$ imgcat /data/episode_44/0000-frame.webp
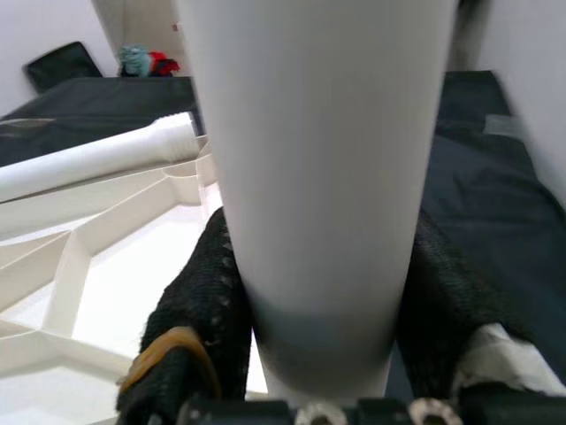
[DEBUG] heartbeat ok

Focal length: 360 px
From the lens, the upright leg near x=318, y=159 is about 5.0cm away.
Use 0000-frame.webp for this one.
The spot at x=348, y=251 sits 5.4cm from the camera.
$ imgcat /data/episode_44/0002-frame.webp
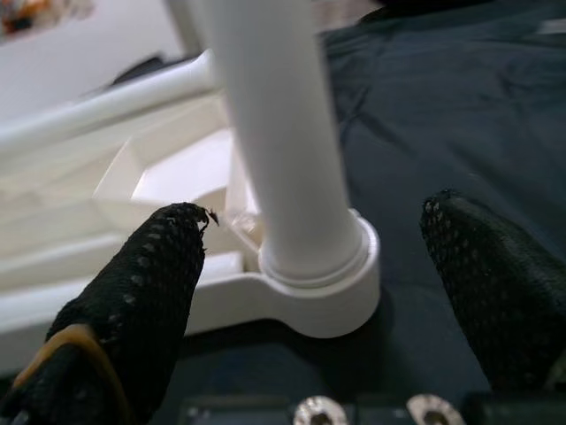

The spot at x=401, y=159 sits 26.6cm from the camera.
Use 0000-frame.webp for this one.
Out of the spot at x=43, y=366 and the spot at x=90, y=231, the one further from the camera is the spot at x=90, y=231.
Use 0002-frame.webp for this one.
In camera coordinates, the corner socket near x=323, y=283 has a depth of 14.6cm.
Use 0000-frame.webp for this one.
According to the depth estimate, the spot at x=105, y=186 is 34.1cm from the camera.
